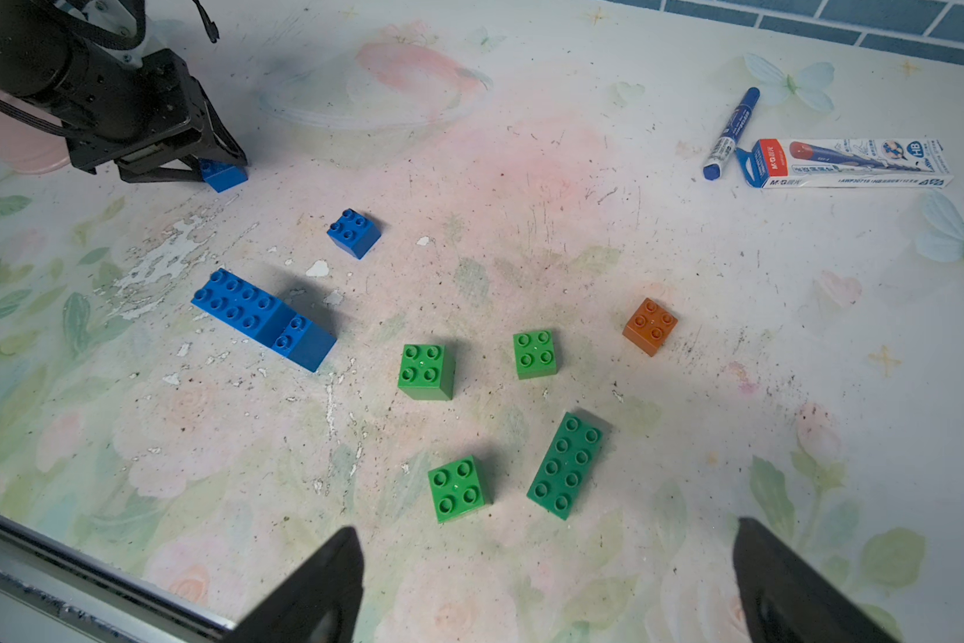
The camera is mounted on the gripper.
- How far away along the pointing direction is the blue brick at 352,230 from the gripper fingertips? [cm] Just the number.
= 29.1
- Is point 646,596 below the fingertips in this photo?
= yes
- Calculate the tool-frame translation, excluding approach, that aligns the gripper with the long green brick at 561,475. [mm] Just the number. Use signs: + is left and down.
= (-15, +133)
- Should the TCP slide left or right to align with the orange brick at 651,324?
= right
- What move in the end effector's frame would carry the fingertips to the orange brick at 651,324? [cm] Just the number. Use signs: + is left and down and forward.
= (-9.0, +6.4, +22.1)
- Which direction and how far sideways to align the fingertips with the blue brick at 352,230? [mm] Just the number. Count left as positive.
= +174
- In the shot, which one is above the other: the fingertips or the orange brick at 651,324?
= the orange brick at 651,324
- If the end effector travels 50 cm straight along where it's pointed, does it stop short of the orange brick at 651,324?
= no
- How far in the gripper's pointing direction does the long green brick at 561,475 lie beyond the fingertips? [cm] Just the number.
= 13.9
